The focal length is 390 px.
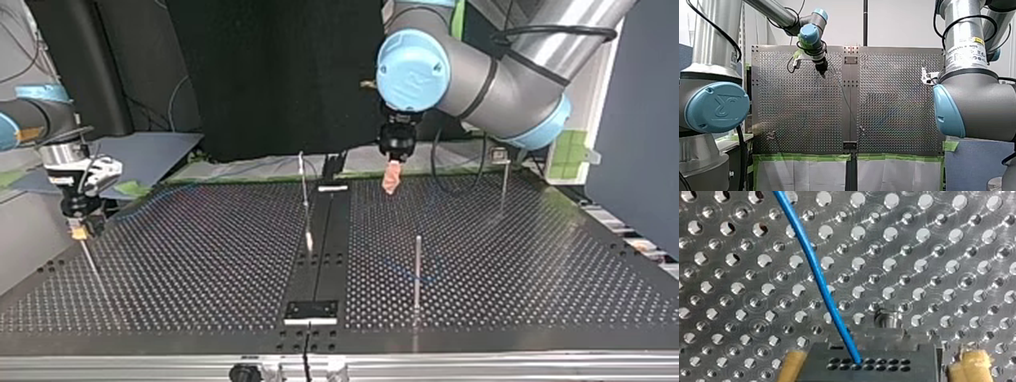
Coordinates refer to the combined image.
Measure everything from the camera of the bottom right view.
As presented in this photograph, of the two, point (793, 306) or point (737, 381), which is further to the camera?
point (737, 381)

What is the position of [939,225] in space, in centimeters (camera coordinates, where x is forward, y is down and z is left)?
(23.4, -3.7, -5.5)

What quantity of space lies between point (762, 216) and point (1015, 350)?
19.1 centimetres

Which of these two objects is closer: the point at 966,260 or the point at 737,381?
the point at 966,260

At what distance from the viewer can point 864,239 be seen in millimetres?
242

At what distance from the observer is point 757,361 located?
0.948ft

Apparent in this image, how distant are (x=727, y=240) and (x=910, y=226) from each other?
0.375 ft

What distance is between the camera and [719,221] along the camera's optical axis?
24.8cm

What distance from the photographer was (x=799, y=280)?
259 mm

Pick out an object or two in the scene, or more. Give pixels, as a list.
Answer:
- dark connector [867, 376]

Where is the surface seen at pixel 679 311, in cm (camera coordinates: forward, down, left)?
(27.8, 1.8, 11.4)

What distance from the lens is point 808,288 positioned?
0.260 m

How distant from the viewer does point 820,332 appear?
0.896 ft

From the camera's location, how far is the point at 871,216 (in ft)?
0.775

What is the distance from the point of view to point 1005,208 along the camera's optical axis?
22.6 cm

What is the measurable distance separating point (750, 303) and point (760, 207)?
0.067 meters

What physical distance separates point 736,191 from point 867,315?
111 mm

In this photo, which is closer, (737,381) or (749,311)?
(749,311)
